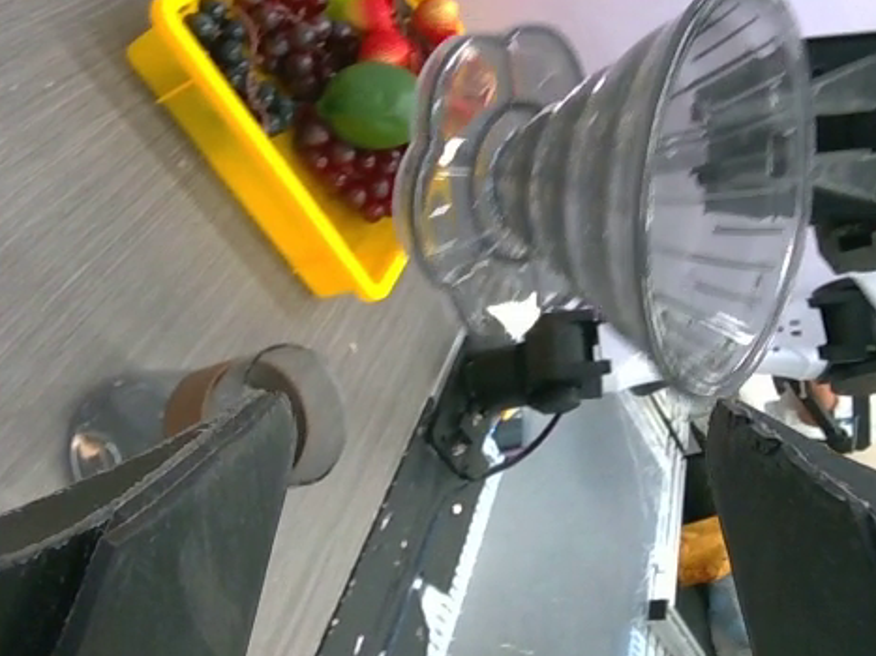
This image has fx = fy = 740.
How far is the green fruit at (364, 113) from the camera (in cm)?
55.9
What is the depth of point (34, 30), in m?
0.43
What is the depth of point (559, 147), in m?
0.17
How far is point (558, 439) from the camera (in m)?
0.88
